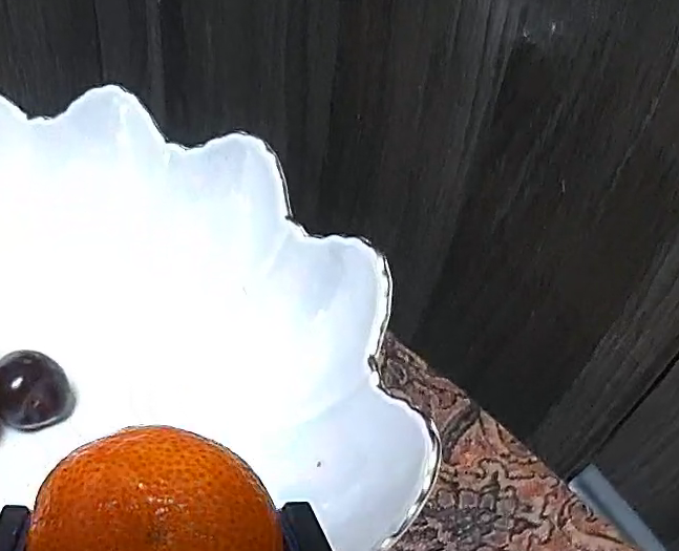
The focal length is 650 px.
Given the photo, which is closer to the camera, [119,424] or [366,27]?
[119,424]

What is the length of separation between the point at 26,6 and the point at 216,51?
0.410 ft

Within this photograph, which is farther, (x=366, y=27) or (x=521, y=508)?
(x=366, y=27)

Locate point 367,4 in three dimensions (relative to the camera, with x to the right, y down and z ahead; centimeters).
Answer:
(1.9, -12.3, 28.1)

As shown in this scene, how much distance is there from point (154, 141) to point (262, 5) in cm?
14.2

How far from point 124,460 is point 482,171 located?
8.59 inches

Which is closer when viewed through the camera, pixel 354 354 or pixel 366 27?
pixel 354 354

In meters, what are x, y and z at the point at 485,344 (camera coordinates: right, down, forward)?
(0.073, 0.032, 0.317)

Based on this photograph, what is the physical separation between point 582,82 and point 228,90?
24.1 centimetres

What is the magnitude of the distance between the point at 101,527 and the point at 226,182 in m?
0.156

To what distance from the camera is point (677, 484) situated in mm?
253

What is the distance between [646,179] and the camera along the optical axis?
21.7 cm

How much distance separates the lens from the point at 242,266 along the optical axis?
221 mm

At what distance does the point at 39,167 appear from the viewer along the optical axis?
0.236 metres

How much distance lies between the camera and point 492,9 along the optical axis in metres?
0.235

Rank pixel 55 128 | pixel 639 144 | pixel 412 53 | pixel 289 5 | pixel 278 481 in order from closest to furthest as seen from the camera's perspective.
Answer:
1. pixel 278 481
2. pixel 639 144
3. pixel 55 128
4. pixel 412 53
5. pixel 289 5

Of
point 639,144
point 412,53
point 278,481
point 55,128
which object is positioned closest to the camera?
point 278,481

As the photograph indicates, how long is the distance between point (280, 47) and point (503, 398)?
215 mm

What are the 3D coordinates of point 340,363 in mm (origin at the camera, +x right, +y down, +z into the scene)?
(1, 26, 191)

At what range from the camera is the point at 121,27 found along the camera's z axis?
415 millimetres

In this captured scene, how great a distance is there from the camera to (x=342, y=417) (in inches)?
7.21

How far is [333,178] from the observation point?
0.355m

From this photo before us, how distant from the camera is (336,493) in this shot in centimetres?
17.0
